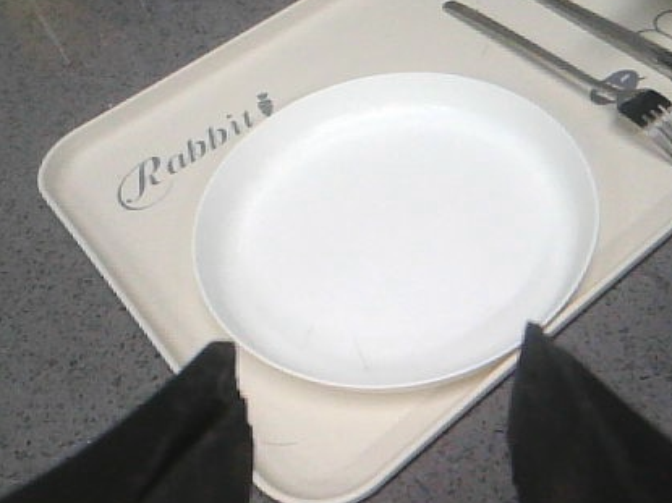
| the fork at <646, 107> to the tray at <123, 180> straight line | 270 mm |
| the white plate breadth | 181 mm |
| range to the fork | 384 mm |
| the tray distance from lens | 423 mm |
